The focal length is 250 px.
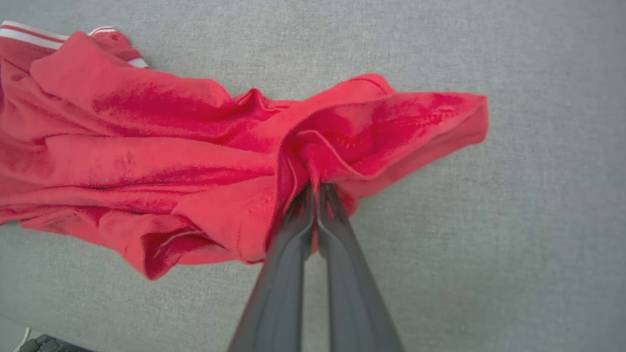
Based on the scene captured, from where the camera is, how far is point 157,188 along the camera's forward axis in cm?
15.4

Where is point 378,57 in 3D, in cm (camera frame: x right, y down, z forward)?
(5.2, -9.4, 19.4)

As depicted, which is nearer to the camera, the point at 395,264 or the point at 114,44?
the point at 395,264

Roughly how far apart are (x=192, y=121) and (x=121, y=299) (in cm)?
14.6

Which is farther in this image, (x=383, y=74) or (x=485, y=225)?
(x=383, y=74)

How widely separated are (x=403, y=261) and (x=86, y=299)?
241 mm

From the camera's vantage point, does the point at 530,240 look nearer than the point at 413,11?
Yes

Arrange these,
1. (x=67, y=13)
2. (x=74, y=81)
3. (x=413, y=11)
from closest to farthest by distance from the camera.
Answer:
(x=74, y=81), (x=413, y=11), (x=67, y=13)

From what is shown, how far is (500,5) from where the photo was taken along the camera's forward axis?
202mm

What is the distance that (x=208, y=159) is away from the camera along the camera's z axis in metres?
0.150

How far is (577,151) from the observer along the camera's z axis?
16.7 centimetres

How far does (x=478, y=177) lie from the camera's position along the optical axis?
6.62 inches

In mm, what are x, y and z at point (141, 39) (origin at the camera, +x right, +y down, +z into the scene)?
(-162, -129, 223)

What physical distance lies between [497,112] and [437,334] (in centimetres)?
16.0

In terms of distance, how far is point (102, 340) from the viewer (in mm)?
178

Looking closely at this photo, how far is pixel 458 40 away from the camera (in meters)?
0.194

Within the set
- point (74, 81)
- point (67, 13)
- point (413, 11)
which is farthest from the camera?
point (67, 13)

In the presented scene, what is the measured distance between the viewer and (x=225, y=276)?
0.575 feet

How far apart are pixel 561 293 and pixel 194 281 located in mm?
248

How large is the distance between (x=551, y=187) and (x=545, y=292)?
6.9 cm

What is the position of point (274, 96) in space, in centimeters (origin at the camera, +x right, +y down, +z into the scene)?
(-3.0, -6.3, 19.3)

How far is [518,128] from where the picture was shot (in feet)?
0.569
